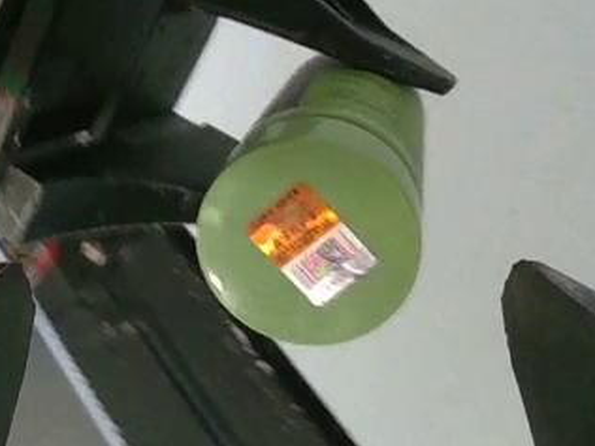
the spot at (68, 83) distance from lens (centimeters): 20.5
estimated depth of the spot at (394, 151) (centimeters): 18.3
which nearer the spot at (432, 345) or the spot at (27, 317): spot at (27, 317)
measured distance the spot at (432, 345) to the spot at (194, 437) (centimeters): 16.9
range to the spot at (234, 123) (centimeters): 54.0
the spot at (194, 437) distance from lens (centimeters): 52.5
distance between the spot at (234, 123) and the spot at (119, 347) (centimeters): 17.4
measured depth of the spot at (119, 347) (centimeters): 56.1
